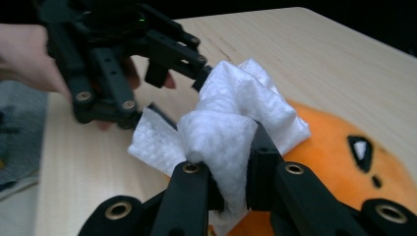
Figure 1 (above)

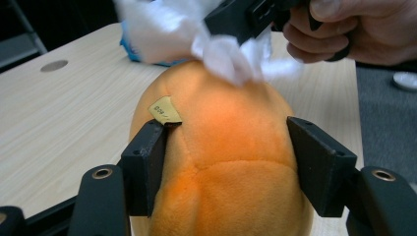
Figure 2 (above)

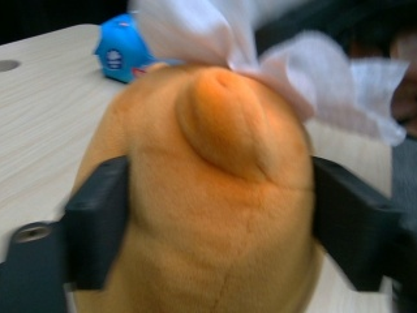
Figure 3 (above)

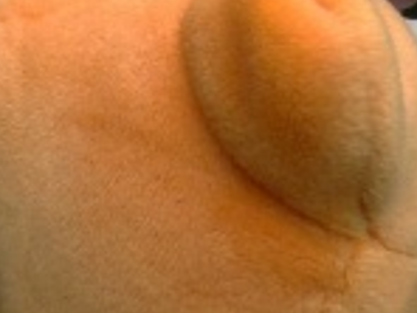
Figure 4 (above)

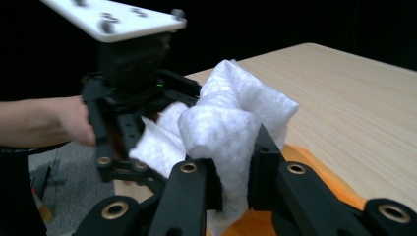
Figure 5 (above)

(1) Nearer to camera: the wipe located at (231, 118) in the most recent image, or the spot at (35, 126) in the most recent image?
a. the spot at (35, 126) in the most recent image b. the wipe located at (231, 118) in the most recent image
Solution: b.
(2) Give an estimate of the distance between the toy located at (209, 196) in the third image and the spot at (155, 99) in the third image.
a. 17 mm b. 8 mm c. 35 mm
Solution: c.
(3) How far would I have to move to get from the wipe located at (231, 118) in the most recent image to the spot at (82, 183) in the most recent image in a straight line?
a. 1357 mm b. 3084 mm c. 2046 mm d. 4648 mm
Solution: a.
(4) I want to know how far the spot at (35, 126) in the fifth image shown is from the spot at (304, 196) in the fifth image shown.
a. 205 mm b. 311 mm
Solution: b.
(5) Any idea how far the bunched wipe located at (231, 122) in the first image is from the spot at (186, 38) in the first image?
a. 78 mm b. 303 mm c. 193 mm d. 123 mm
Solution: d.
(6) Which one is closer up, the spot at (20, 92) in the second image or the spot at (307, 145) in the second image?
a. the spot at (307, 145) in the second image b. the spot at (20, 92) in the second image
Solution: a.
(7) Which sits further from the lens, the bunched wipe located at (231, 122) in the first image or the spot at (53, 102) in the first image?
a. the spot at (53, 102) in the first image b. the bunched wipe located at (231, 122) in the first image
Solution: a.
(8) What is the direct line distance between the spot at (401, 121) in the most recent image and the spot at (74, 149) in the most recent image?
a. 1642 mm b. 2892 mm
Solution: a.
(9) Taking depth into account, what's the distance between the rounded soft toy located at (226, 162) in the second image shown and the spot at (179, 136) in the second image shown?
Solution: 20 mm.
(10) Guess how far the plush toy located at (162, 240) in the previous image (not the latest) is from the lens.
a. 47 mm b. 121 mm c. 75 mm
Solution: c.
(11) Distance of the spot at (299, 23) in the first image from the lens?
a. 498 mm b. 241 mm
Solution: a.
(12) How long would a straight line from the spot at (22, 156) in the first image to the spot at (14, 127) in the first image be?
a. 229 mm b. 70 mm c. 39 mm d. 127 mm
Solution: a.
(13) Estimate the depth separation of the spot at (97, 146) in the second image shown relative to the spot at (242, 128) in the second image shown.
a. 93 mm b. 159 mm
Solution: b.
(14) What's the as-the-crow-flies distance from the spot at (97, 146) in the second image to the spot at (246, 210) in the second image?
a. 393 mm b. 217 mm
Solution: b.
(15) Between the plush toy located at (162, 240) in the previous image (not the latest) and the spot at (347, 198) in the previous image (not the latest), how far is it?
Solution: 23 mm.
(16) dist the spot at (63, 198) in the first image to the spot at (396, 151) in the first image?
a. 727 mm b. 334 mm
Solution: b.
